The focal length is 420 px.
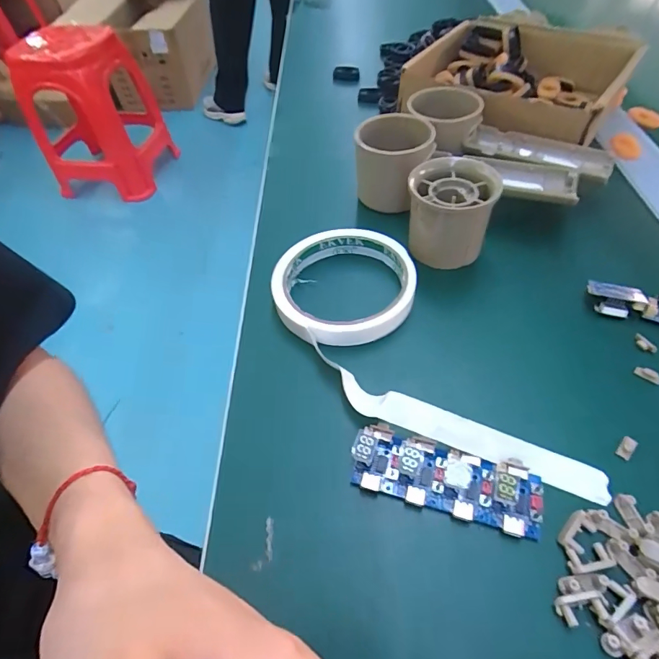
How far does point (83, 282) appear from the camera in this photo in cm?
187.4

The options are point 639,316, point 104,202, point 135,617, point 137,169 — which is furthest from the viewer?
point 104,202

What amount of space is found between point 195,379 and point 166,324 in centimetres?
29.1

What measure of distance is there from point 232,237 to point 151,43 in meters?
0.756

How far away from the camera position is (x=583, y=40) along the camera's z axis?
0.371 metres

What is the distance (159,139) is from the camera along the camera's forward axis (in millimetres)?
1465

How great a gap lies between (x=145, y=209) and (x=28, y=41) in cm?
92.0

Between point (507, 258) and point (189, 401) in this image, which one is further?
point (189, 401)

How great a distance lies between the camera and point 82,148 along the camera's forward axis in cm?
161.6

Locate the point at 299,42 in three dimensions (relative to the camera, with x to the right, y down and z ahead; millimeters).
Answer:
(-53, -508, 750)

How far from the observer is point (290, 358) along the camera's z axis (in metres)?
0.267

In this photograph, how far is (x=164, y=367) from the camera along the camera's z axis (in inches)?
77.95

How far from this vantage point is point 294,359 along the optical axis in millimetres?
266

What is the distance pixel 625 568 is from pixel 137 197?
1652 mm

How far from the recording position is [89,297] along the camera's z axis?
1894mm

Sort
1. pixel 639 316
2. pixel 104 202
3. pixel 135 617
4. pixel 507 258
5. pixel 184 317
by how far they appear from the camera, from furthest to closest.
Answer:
pixel 184 317 > pixel 104 202 > pixel 507 258 > pixel 639 316 > pixel 135 617

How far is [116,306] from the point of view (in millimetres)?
1926

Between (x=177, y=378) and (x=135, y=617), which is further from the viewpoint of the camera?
(x=177, y=378)

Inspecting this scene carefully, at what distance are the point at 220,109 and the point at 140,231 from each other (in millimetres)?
582

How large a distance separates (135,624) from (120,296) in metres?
1.981

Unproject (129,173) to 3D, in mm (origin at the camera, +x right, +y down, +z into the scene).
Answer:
(-674, -526, 1430)

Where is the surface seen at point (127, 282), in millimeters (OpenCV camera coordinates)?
(-881, -206, 1851)

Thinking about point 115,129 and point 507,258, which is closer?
point 507,258
